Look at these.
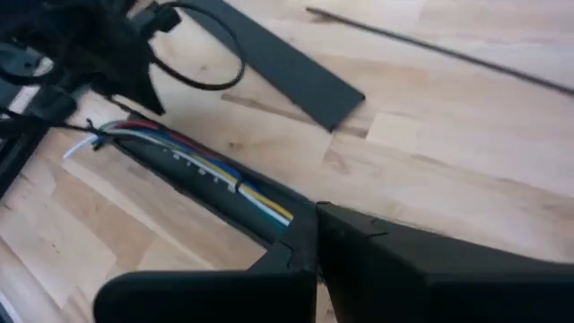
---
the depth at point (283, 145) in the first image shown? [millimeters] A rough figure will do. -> 310 mm
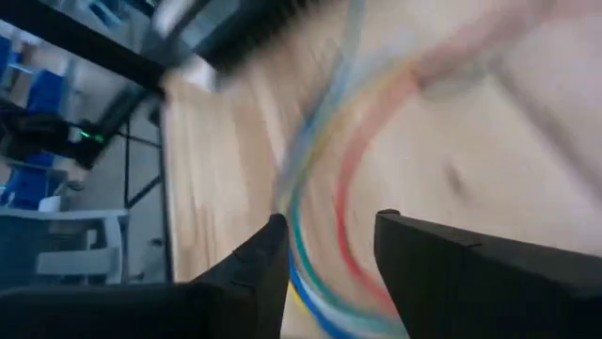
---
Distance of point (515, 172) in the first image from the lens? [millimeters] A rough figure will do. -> 222 mm
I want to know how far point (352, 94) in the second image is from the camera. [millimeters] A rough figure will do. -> 255 mm
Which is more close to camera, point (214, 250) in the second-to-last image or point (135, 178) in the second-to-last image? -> Point (214, 250) in the second-to-last image
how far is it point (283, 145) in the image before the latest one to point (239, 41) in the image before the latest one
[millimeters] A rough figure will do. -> 180 mm
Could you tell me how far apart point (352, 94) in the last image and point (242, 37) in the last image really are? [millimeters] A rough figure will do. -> 194 mm
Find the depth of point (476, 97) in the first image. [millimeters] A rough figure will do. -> 254 mm
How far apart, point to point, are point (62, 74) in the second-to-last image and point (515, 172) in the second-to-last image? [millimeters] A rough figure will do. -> 420 mm
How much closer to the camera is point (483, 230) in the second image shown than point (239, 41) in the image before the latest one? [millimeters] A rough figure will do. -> 222 mm
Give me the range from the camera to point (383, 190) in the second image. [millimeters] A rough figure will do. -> 218 mm
